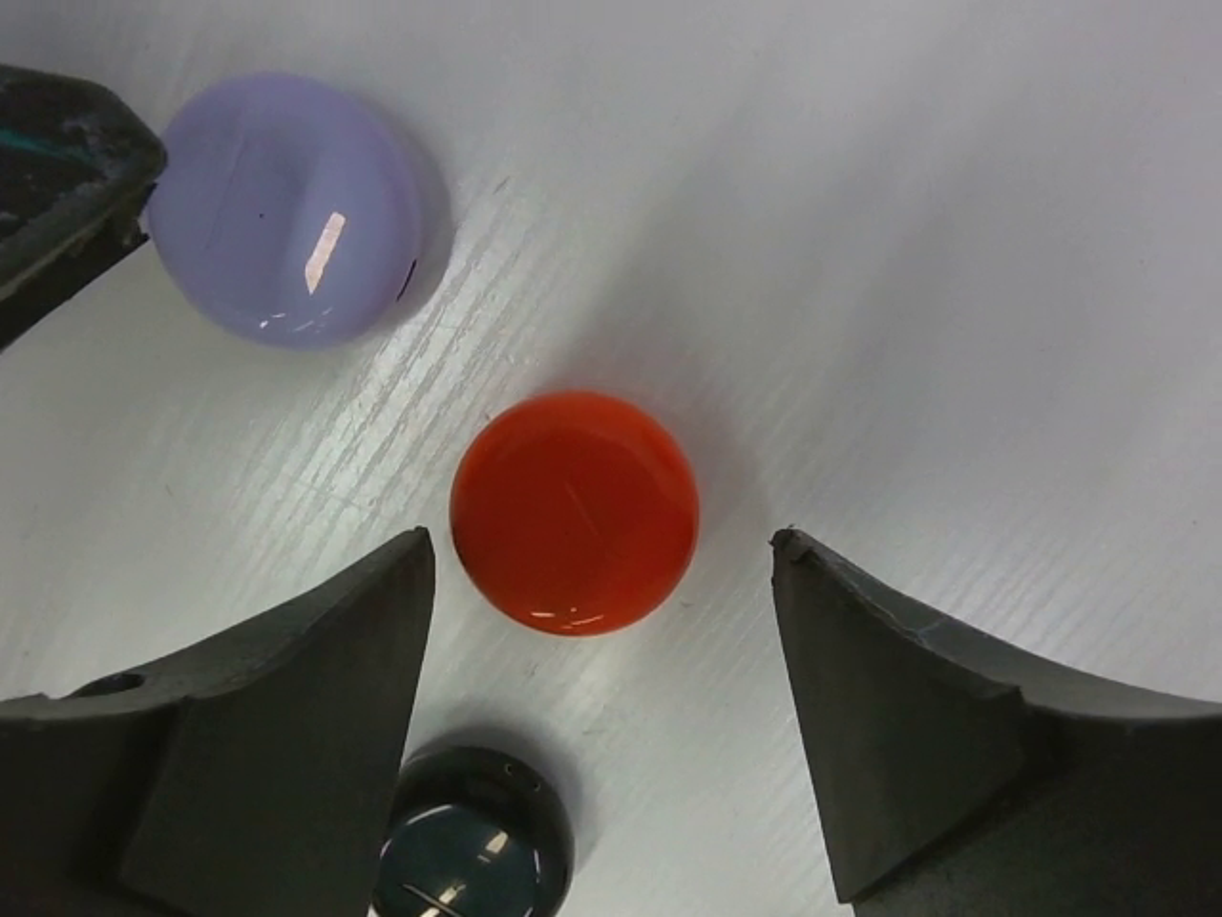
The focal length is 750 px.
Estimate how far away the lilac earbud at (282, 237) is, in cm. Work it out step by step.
Real size ≈ 4.7 cm
Edges: (259, 341), (317, 82)
Size in pixels = √((317 − 259)² + (341 − 82)²) = 265 px
Depth = focal length × real size / size in pixels = 750 × 4.7 / 265 = 13.3 cm
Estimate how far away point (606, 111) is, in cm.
14.0
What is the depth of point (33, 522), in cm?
16.8
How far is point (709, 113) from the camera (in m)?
0.139
